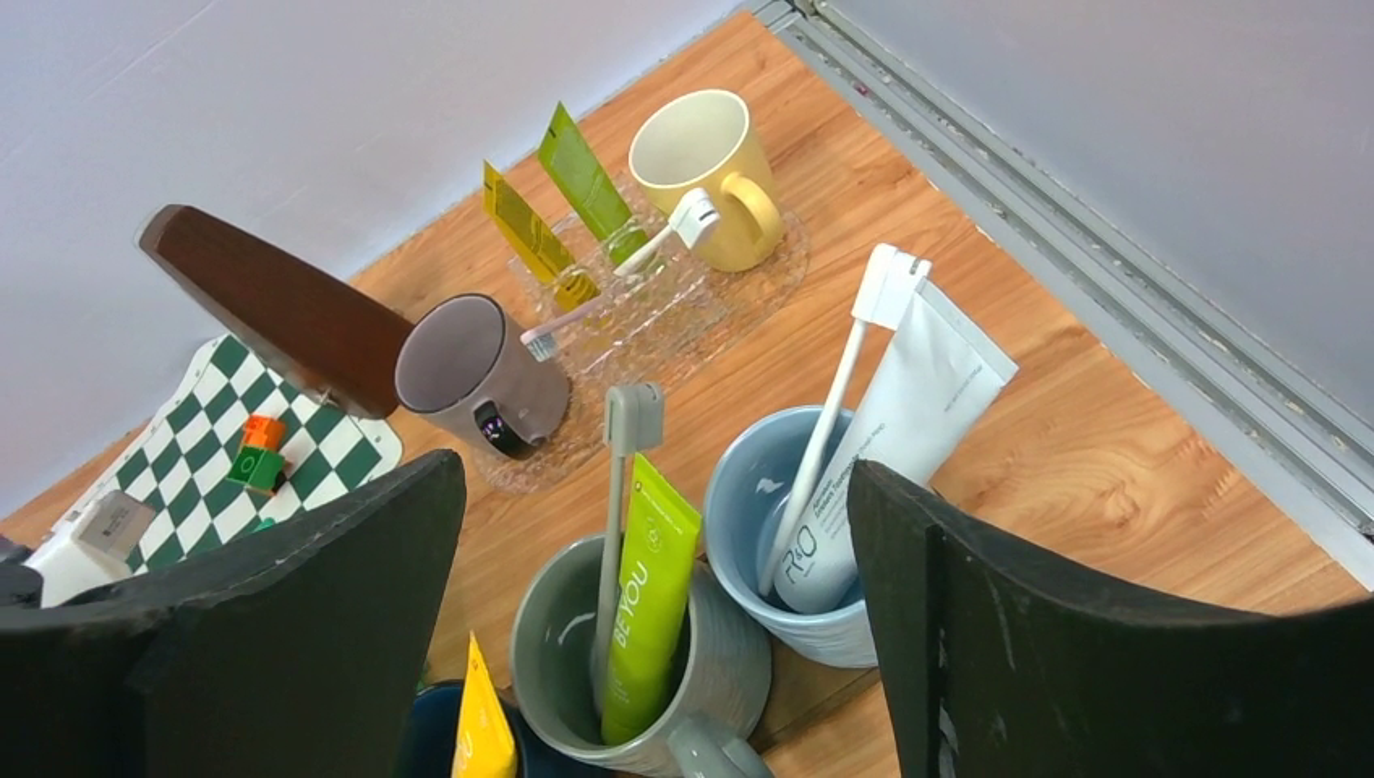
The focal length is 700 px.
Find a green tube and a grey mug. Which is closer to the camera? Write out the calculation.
Green tube: pixel (655, 555), depth ≈ 27.1 cm
Grey mug: pixel (507, 388), depth ≈ 43.6 cm
Comparison: 27.1 < 43.6
Closer to the camera: green tube
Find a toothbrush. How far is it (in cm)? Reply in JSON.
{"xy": [895, 274], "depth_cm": 24.5}
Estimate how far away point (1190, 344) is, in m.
0.382
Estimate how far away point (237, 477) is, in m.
0.559
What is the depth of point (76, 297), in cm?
64.0
